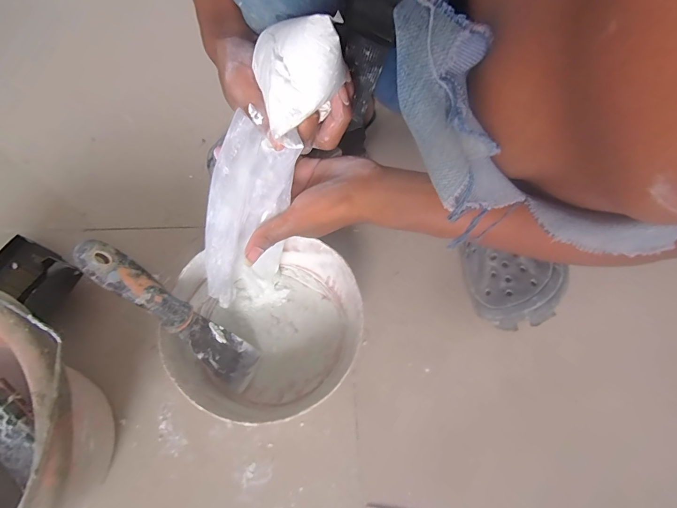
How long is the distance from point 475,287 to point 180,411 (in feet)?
1.164

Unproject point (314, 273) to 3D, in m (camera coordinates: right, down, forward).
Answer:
(-0.029, 0.023, 0.431)

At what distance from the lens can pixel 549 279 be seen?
15.02 inches

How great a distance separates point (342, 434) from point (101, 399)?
254 mm

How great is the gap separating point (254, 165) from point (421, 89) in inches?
7.21

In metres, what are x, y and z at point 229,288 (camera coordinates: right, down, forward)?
(-0.107, 0.034, 0.348)

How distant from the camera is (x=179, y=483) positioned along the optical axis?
35.1 cm

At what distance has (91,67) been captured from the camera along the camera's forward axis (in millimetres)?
657

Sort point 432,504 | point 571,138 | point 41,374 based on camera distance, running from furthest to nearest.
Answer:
point 432,504
point 41,374
point 571,138

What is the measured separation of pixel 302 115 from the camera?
25.4 centimetres

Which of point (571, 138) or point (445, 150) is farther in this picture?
point (445, 150)

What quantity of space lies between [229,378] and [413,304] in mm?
225

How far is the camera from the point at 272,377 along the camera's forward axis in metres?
0.390

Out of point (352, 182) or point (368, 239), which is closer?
point (352, 182)

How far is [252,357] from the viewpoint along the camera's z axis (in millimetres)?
389

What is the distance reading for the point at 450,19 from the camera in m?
0.135

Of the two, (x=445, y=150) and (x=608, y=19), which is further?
(x=445, y=150)

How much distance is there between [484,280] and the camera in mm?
407

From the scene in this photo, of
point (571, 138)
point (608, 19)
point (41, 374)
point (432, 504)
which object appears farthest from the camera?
point (432, 504)

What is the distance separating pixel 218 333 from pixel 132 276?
0.332ft

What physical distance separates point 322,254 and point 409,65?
27.2cm

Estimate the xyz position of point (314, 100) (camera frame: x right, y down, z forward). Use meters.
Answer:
(-0.017, -0.108, 0.248)

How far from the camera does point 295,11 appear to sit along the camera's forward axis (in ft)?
0.875
